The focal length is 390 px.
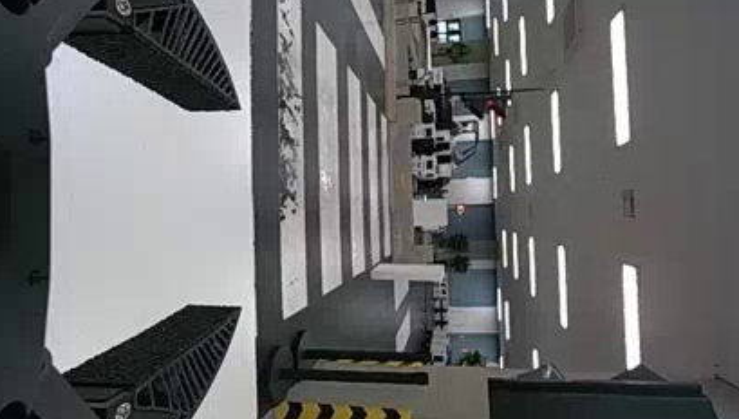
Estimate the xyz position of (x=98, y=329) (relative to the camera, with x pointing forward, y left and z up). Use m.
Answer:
(0.356, 0.244, -0.108)

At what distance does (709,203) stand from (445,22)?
11.878 meters

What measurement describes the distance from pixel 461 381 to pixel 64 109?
269.9cm

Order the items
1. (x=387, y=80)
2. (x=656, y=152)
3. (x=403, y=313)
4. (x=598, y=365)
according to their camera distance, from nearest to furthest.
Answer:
(x=656, y=152) → (x=598, y=365) → (x=387, y=80) → (x=403, y=313)

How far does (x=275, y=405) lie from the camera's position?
2.266 meters

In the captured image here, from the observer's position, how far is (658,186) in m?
3.086

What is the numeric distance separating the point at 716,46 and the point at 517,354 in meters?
9.393

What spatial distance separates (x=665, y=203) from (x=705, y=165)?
1.828ft

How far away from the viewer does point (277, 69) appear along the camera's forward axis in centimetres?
246.8

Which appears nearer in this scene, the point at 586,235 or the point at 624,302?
the point at 624,302

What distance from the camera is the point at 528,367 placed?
8752 mm

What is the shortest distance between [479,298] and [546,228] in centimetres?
702.2

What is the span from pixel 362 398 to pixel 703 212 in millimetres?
2535

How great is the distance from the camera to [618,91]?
3.703 m

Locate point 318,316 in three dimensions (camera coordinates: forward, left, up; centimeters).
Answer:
(306.0, 39.1, -83.5)

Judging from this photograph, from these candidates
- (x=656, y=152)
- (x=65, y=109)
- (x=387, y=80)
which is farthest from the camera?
(x=387, y=80)

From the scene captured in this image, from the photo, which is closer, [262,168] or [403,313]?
[262,168]

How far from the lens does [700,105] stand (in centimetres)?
253.8

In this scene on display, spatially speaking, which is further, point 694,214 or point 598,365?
point 598,365

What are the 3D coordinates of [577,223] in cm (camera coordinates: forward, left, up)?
(518.2, -278.8, -18.2)

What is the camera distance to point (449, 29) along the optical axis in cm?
1262.3

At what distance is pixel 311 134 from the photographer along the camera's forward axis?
303.4 centimetres

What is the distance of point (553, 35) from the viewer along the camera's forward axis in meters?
6.014
